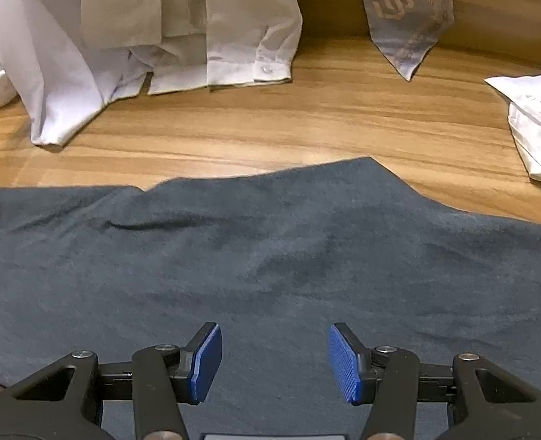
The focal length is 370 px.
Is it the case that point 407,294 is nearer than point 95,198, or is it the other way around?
point 407,294

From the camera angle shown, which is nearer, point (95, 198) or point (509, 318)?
point (509, 318)

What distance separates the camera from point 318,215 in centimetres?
28.1

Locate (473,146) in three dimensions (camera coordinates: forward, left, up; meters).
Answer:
(0.348, -0.205, 0.077)

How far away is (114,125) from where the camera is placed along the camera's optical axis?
43.2 cm

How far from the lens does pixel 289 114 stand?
15.73 inches

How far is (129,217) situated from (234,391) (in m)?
0.162

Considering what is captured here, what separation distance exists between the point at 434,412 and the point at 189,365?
17.6 cm

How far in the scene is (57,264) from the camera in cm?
28.8

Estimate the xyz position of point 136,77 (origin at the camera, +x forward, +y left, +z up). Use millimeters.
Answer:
(490, 187, 200)

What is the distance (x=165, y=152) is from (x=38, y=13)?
29.2 cm

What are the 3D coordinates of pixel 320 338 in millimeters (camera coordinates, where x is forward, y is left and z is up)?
(234, -32, -74)

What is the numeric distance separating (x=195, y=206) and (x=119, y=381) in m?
0.216

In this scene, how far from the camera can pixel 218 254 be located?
27.1 cm

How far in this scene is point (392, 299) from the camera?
0.800ft

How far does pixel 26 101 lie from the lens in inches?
17.27

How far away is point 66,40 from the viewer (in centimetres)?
43.0

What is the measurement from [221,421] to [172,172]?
24.1 cm

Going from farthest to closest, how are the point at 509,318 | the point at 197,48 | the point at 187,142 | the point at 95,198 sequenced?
the point at 197,48 > the point at 187,142 > the point at 95,198 > the point at 509,318

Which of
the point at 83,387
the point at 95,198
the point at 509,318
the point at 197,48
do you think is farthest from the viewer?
the point at 197,48

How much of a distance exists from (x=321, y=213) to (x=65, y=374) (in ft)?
0.741

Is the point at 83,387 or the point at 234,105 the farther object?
the point at 234,105

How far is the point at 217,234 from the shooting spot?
27.6 centimetres
